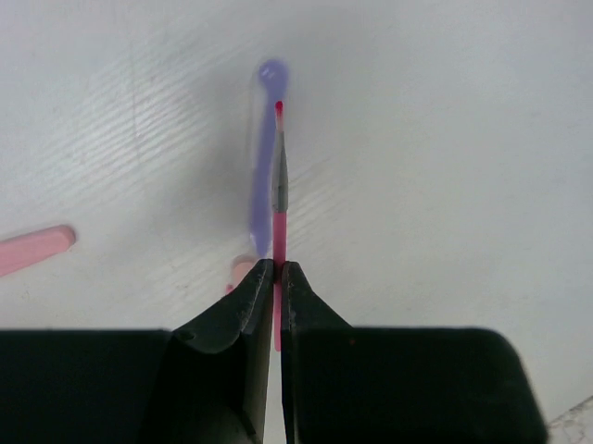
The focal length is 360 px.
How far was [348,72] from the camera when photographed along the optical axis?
0.186m

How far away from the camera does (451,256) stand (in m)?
0.237

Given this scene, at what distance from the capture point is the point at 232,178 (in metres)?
0.192

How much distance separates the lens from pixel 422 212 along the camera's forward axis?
0.727ft

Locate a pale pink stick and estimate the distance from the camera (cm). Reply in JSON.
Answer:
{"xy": [32, 250], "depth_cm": 18.2}

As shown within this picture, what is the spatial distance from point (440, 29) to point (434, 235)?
0.117m

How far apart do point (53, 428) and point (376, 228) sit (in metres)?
0.203

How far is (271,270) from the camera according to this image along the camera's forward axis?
5.38 inches

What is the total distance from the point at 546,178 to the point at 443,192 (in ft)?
0.243

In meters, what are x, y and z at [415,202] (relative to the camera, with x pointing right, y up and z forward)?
(0.074, 0.016, 0.218)

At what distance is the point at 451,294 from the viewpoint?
24.7cm

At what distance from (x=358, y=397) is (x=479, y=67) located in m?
0.221

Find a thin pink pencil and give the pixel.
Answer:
[279,227]

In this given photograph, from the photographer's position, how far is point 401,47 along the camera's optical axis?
187mm

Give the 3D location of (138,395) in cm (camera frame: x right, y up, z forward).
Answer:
(-1.5, -1.7, 3.5)

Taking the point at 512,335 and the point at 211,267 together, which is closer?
the point at 211,267

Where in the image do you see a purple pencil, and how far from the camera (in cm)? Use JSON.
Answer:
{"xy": [262, 176], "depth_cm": 19.4}

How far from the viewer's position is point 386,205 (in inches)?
8.47
